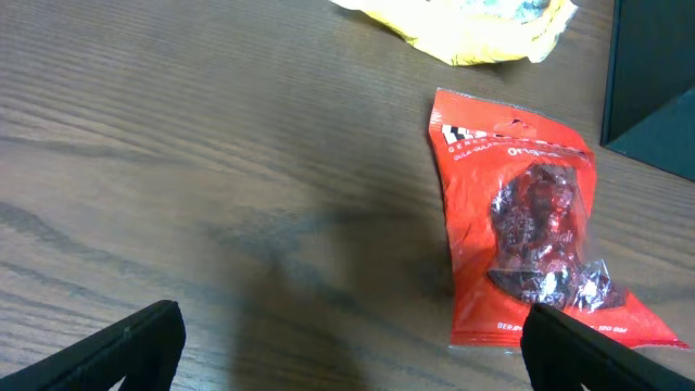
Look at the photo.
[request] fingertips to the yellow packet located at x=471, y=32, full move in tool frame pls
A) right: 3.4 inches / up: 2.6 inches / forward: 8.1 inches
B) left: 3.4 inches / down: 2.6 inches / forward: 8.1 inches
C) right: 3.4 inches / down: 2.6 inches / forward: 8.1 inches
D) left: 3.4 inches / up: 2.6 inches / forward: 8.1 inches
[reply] A) right: 3.4 inches / up: 2.6 inches / forward: 8.1 inches
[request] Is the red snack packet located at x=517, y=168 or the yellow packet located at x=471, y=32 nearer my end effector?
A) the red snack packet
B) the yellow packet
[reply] A) the red snack packet
